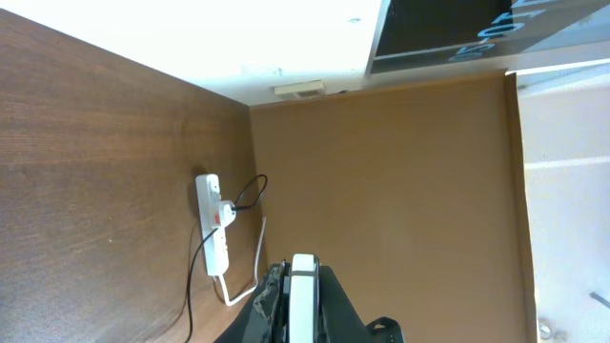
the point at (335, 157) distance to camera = 0.97 m
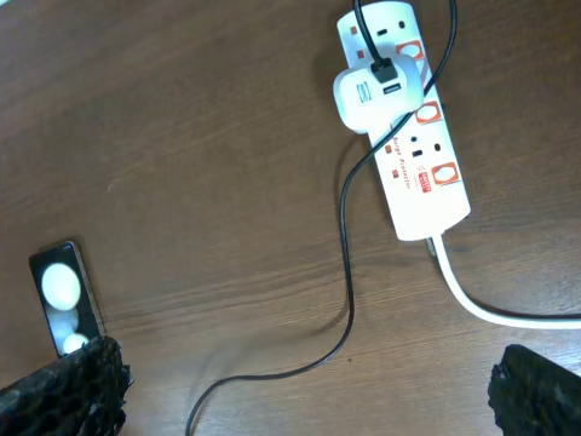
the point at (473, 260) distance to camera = 0.34 m
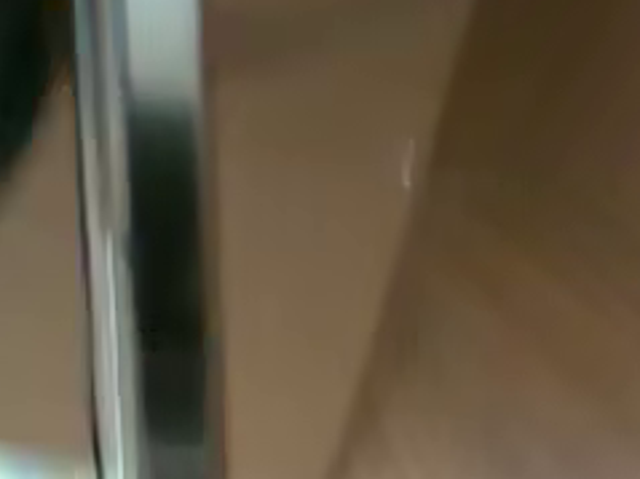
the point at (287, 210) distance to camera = 0.84 m
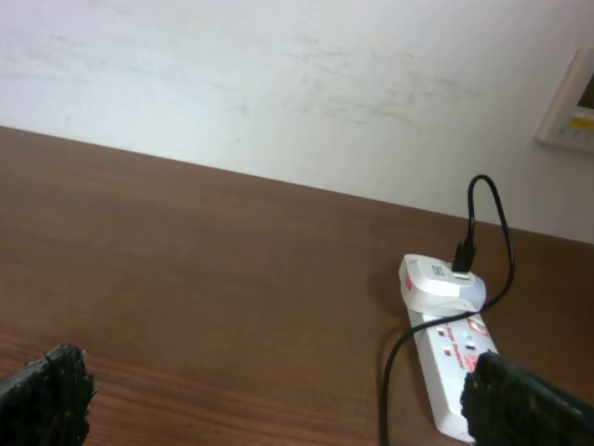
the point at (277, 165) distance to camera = 0.62 m
